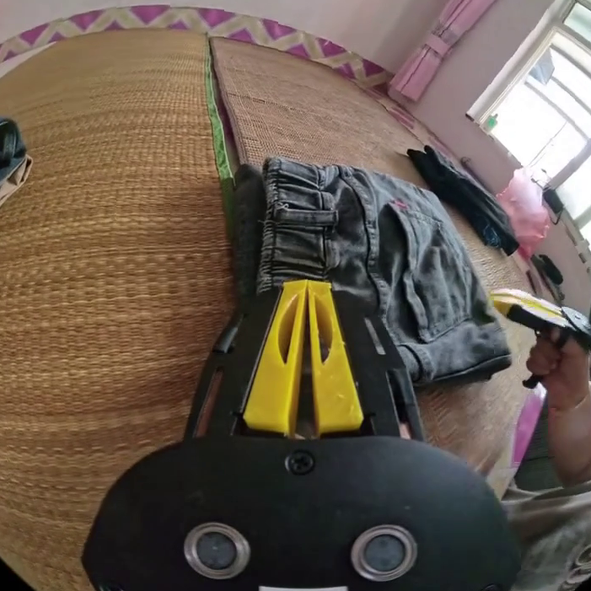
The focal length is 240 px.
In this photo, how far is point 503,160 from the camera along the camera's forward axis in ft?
5.33

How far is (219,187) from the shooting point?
351 millimetres

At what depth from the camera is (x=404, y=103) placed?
6.912 feet

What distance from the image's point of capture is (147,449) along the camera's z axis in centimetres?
17.0

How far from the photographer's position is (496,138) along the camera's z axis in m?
1.59

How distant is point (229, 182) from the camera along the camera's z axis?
1.202 feet

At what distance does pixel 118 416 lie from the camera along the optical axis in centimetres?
17.6

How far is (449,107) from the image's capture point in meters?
1.77

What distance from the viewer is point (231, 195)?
1.166ft

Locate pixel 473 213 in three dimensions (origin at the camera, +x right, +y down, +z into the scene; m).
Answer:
(0.820, -0.369, 0.867)
